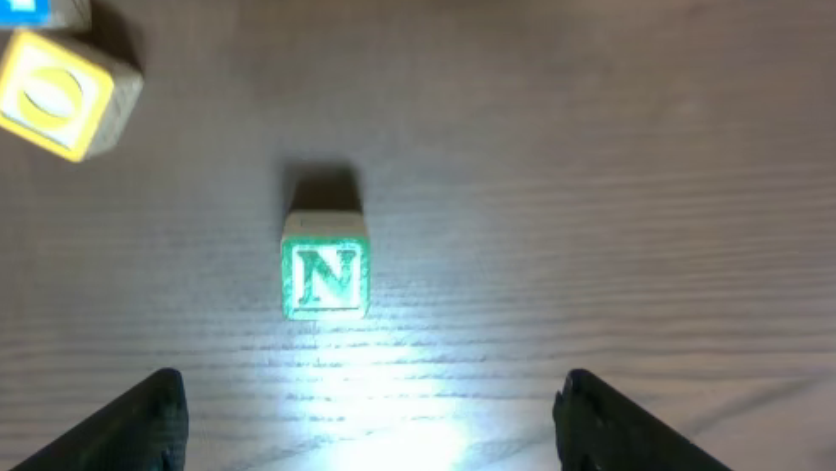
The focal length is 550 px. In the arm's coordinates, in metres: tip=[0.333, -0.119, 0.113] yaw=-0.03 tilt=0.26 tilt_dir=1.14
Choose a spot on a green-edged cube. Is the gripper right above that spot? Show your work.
Green-edged cube: at (323, 242)
Spot straight below the gripper: (336, 248)
Error right in the picture ≈ -0.005 m
Error up in the picture ≈ 0.002 m
Picture right, in the arm's axes = (cos(yaw), sin(yaw)) = (cos(-0.03), sin(-0.03)) = (1.000, -0.030)
Picture up, in the arm's axes = (-sin(yaw), cos(yaw)) = (0.030, 1.000)
Move = error right * picture right + error up * picture up = -0.005 * (1.000, -0.030) + 0.002 * (0.030, 1.000) = (-0.005, 0.002) m
Target = tip + move = (0.333, -0.119) + (-0.005, 0.002) = (0.328, -0.117) m
Length of the move = sqrt((-0.005)^2 + 0.002^2) = 0.005 m
Lined up (within 0.02 m)? 0.005 < 0.02, so yes
